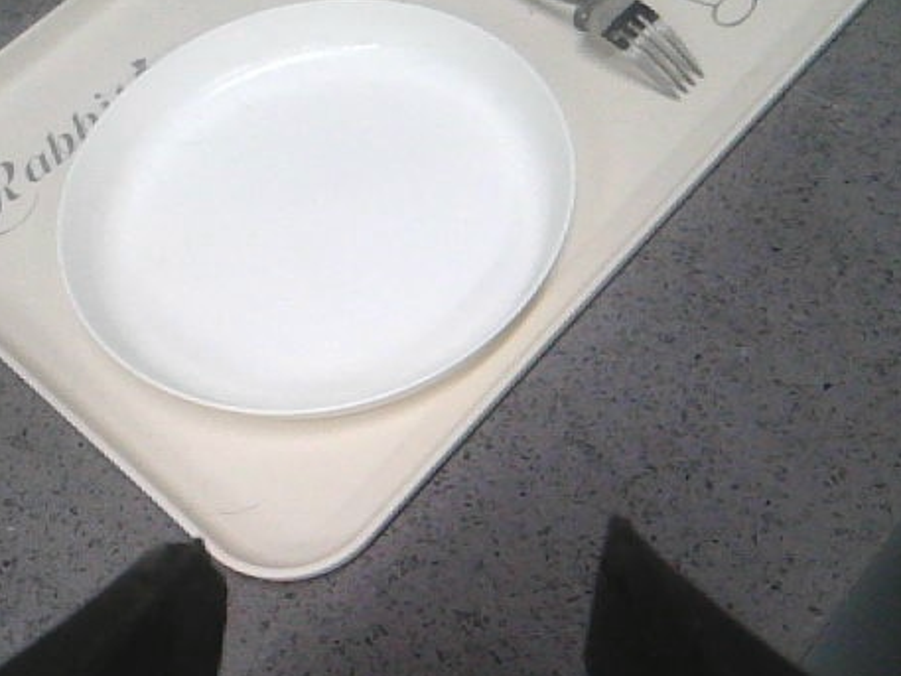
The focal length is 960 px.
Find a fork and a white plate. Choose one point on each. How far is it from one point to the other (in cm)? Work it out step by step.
Fork: pixel (612, 16), depth ≈ 37.7 cm
White plate: pixel (318, 207), depth ≈ 36.1 cm
Difference across the image ≈ 13.6 cm
Depth difference = 37.7 − 36.1 = 1.6 cm
Straight-line distance = √(difference across the image² + depth difference²) = √(13.6² + 1.6²) = 13.7 cm
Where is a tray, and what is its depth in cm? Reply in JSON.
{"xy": [282, 495], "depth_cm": 30.9}
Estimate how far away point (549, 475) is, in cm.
30.3
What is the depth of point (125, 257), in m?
0.358
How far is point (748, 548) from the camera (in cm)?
28.5
